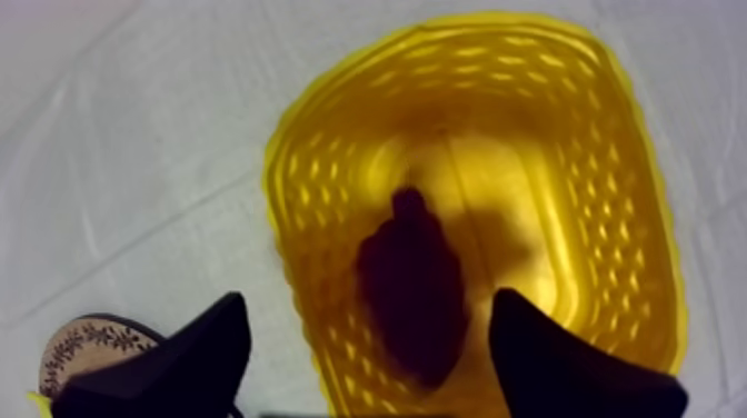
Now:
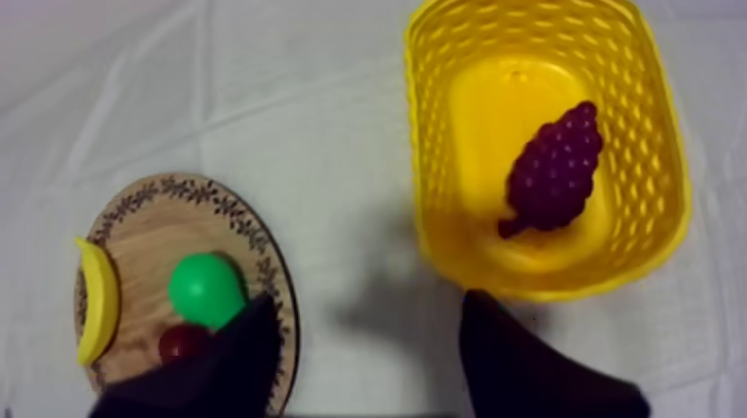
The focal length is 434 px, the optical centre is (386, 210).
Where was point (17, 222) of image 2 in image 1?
out of view
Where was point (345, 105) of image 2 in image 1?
[239, 214]
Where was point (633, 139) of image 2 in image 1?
[609, 215]
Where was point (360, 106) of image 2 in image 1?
[257, 213]
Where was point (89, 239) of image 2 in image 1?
[41, 389]
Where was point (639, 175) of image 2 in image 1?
[620, 261]
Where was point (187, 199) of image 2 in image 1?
[113, 346]
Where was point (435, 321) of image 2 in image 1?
out of view
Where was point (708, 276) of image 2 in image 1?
[703, 323]
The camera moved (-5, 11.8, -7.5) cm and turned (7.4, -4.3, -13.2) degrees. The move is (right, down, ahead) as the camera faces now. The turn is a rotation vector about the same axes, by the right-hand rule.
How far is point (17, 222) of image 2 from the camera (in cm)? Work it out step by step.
Same point in image 1: out of view, so can't triangulate
Depth ≈ 47.5 cm
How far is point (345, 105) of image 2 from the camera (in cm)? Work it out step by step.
Same point in image 1: (239, 214)
Lens distortion: small
With the camera's turn undone = (239, 214) rotated by (-7.4, 4.3, 13.2) degrees = (270, 240)
Parallax in y = 240 - 105 = 135 px
Pixels from centre = 240 - 210 = 30 px
Depth = (focal length · move down - pixels from centre · move ahead) / parallax = (434 · 11.8 - 30 · (-7.5)) / 135 = (5121.2 - (-225)) / 135 = 5346.2 / 135 = 39.6 cm
